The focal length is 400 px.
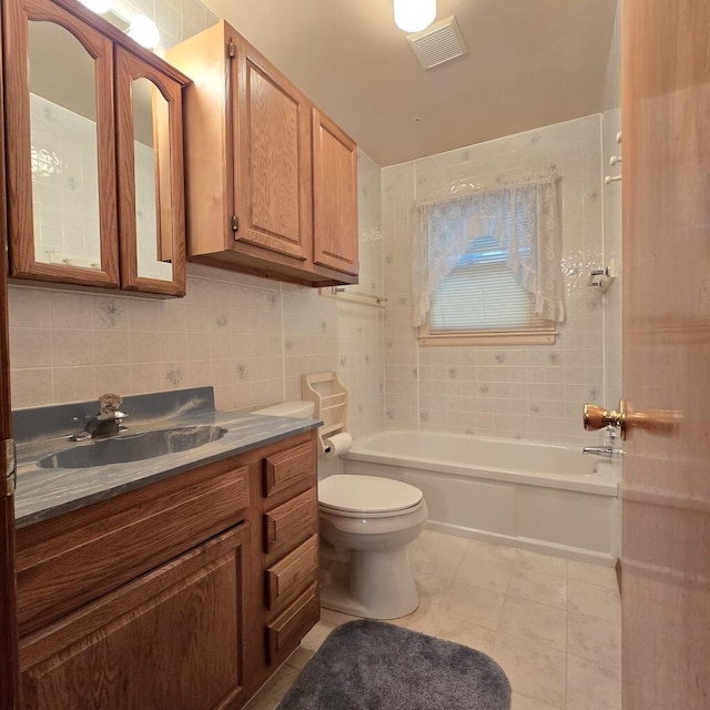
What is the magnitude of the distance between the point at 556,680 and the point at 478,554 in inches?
31.8

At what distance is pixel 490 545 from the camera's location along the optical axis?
2.21 m

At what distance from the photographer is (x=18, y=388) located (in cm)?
106

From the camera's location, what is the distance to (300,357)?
2146 millimetres

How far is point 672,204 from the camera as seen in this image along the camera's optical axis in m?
0.40

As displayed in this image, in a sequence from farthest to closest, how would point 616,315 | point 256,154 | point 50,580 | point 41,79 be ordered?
point 616,315
point 256,154
point 41,79
point 50,580

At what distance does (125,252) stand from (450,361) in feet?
7.34

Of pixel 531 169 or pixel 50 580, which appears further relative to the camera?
pixel 531 169

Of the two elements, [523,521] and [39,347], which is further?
[523,521]

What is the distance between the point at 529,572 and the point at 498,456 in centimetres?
88

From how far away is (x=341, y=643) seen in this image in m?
1.47

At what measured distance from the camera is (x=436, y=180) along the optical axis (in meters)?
2.93

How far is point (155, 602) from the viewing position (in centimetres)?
85

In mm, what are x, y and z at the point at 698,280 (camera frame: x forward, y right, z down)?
(318, 271, -59)

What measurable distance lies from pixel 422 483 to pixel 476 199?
6.28 feet

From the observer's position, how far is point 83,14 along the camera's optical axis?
1.06m

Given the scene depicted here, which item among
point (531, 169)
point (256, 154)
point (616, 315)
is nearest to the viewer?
point (256, 154)

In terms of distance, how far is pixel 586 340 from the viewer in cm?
251

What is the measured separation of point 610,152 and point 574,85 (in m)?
0.40

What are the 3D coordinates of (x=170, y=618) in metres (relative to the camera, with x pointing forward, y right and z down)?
(0.89, -0.41, 0.58)

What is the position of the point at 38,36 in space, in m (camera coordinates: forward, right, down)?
(1.01, -0.79, -0.80)

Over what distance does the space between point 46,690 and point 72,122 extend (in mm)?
1298
